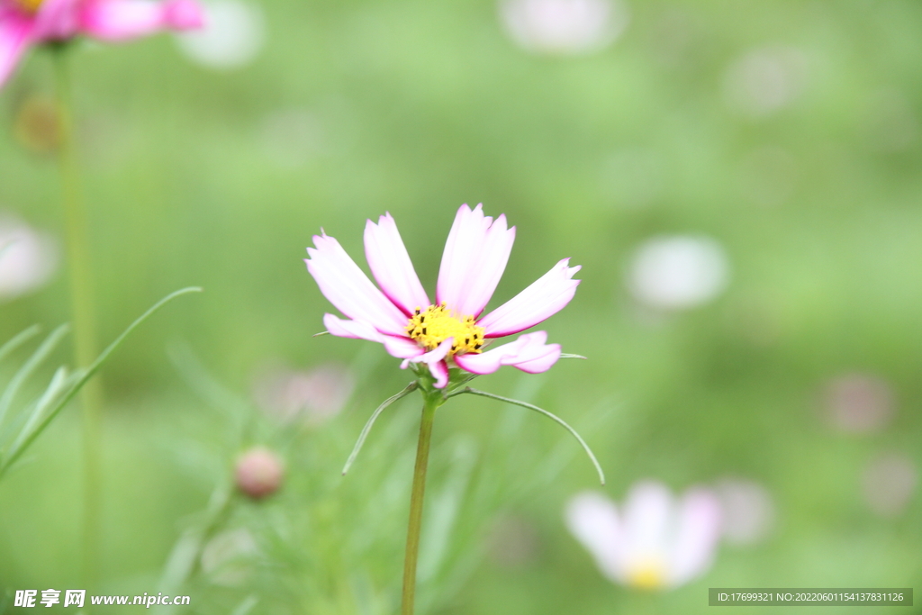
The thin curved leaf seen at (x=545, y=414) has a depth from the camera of 242 mm.
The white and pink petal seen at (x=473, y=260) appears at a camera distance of 270 mm.
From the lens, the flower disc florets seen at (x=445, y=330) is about 266 mm away.
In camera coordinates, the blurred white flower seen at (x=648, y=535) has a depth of 510 mm.
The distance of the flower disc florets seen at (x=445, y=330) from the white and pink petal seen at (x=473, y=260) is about 16 mm.
